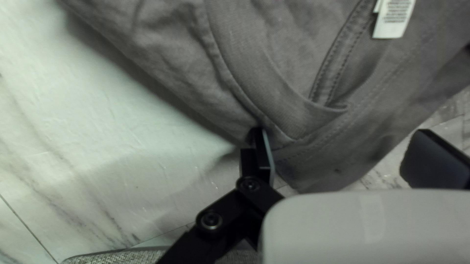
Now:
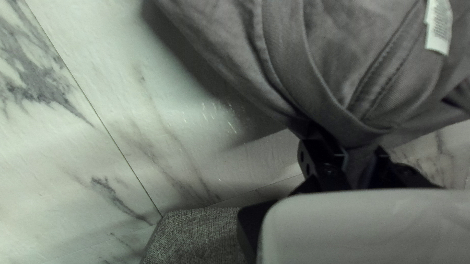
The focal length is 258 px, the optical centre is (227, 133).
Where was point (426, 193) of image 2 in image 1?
on the gripper
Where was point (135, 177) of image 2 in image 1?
[12, 213]
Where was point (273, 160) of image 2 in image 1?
[204, 184]
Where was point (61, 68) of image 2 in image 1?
out of view
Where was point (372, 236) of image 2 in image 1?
on the gripper
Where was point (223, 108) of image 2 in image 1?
[121, 115]
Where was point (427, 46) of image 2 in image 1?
moved
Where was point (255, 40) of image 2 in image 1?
moved
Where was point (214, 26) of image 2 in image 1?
moved
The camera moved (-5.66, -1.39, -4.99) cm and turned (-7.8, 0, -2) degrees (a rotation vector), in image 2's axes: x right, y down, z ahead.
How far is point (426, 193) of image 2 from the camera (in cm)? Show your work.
Match in image 1: it moves with the camera, so can't triangulate
Depth by eye ≈ 8.0 cm
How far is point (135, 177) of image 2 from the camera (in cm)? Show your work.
Match in image 1: (12, 213)
Lens distortion: small
Without the rotation = (12, 213) rotated by (7.8, 0, 2) degrees = (16, 169)
Parallax in x = 16 − 135 = -119 px
Pixels from centre = 16 − 227 = -211 px
Depth = (focal length × move right − pixels from centre × move ahead) ÷ parallax = (258 × (-5.66) − (-211) × (-4.99)) ÷ (-119) = (-1460.28 − 1052.89) ÷ (-119) = -2513.17 ÷ (-119) = 21.1 cm
